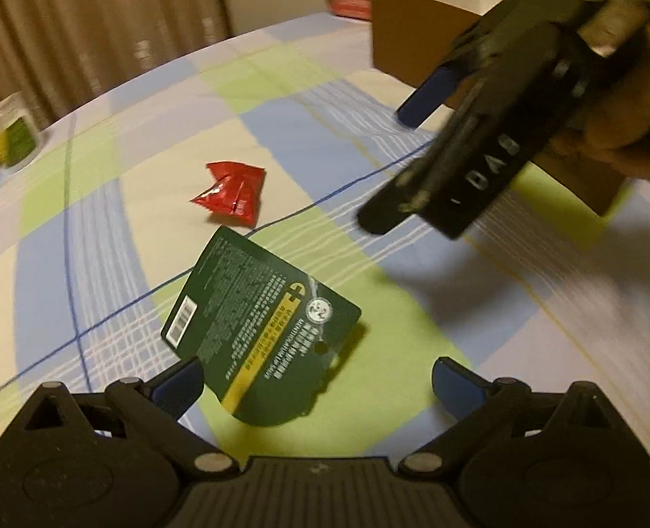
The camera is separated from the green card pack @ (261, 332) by 19.2 centimeters.
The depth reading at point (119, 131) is 38.1 centimeters.
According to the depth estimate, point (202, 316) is 20.8 centimeters from the camera.
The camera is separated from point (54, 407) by 6.8 centimeters.
